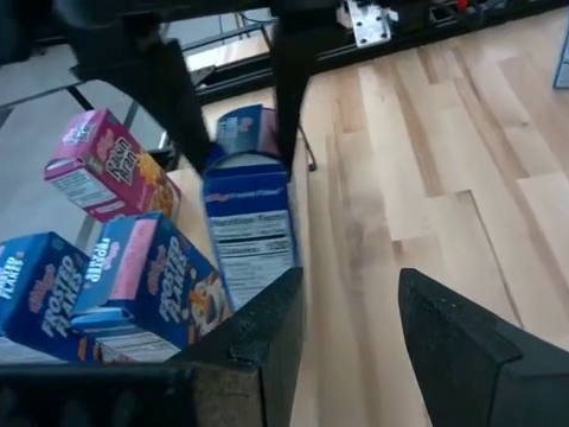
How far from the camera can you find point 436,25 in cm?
52.7

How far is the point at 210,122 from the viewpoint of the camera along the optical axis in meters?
0.59

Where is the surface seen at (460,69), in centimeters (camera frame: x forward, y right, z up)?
(48.3, 23.0, 18.8)

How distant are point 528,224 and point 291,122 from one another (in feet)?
0.90

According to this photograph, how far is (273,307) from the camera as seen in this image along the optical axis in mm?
79

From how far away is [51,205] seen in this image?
7.075 ft

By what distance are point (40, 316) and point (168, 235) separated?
9.4cm

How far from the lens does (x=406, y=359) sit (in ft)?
0.97

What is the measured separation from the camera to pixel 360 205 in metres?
0.41

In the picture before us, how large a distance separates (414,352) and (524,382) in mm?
43

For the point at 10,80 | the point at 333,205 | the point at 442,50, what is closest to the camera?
the point at 333,205

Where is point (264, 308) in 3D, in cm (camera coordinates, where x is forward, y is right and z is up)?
(7.8, -0.4, -1.9)

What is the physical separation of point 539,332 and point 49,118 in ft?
10.70

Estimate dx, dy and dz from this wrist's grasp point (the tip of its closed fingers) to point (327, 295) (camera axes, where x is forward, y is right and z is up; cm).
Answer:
(24.6, 2.1, -5.6)

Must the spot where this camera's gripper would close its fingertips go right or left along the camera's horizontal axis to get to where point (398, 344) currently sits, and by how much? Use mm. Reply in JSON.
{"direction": "right", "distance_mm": 74}

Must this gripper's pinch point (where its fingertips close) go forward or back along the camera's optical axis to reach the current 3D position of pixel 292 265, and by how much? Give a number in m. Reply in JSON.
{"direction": "forward", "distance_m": 0.087}

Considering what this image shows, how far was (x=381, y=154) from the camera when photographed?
440 millimetres

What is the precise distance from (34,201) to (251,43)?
2046 millimetres

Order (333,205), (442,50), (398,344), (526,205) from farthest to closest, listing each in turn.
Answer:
1. (442,50)
2. (333,205)
3. (526,205)
4. (398,344)

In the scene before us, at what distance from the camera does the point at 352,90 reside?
0.53 meters

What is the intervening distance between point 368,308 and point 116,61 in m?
0.27

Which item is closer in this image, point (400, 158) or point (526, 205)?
point (526, 205)

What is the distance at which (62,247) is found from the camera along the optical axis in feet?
0.91

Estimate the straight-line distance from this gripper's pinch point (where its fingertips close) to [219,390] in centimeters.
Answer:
7.1

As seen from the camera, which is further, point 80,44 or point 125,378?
point 80,44

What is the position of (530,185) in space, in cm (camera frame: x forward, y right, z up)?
(34.9, 23.7, 2.7)

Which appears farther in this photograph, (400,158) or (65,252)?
(400,158)
